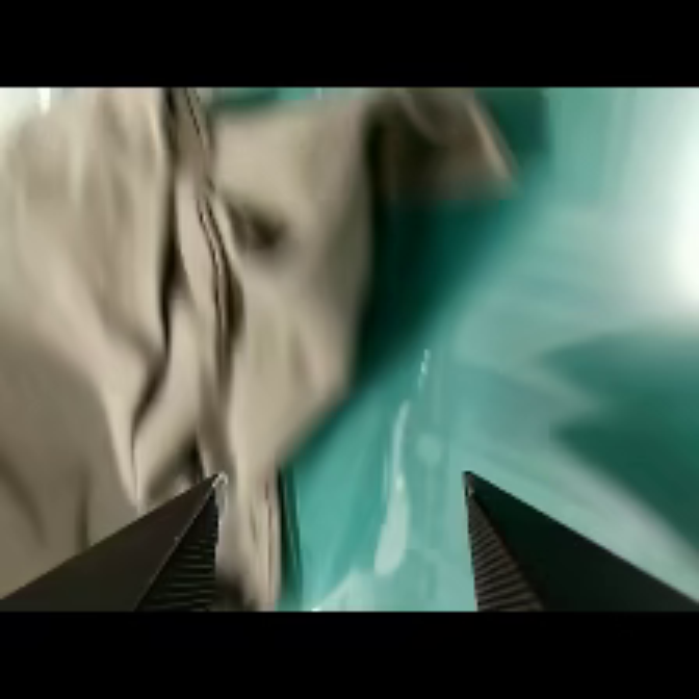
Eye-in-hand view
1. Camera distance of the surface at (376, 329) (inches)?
8.8 inches
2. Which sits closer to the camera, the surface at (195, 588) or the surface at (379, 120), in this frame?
the surface at (195, 588)
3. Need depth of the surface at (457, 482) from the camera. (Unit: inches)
8.4 inches
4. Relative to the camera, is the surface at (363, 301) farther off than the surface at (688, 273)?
yes
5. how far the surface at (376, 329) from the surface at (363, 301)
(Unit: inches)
0.4 inches
